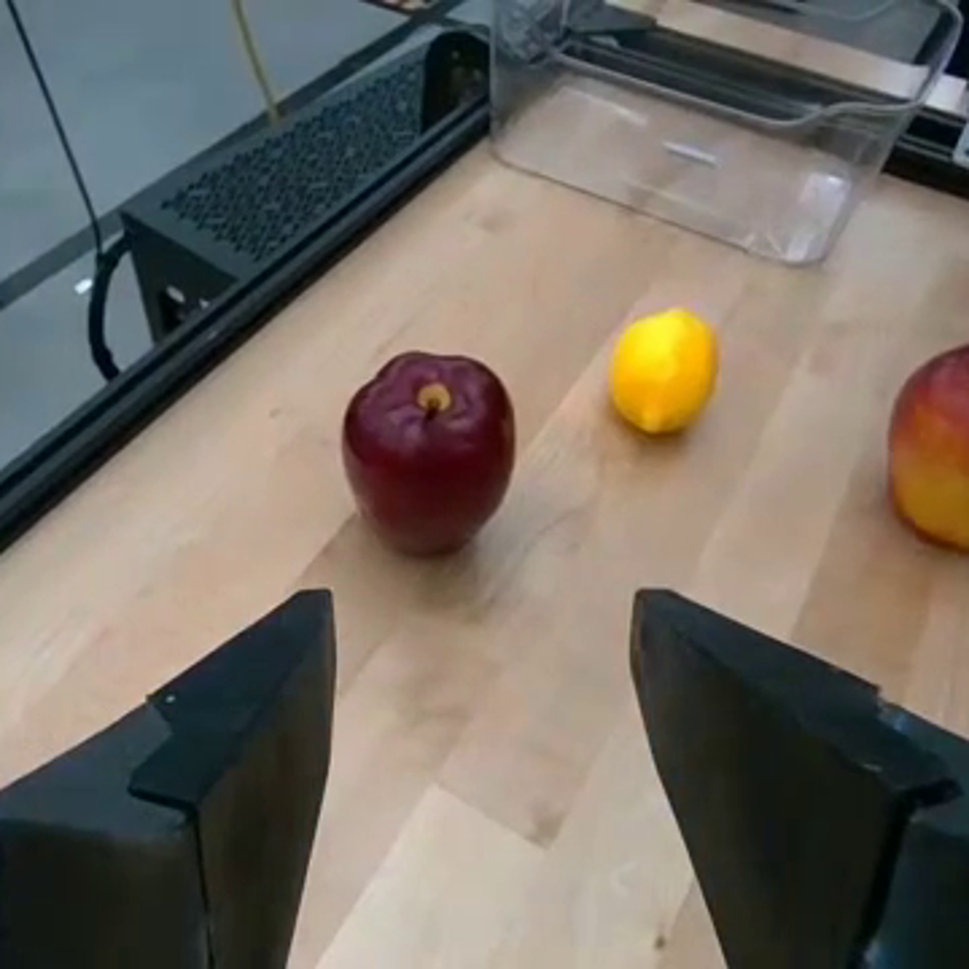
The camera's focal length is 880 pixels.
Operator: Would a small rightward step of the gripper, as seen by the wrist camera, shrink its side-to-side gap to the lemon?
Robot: yes
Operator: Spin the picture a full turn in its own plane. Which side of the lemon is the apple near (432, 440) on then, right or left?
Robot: left
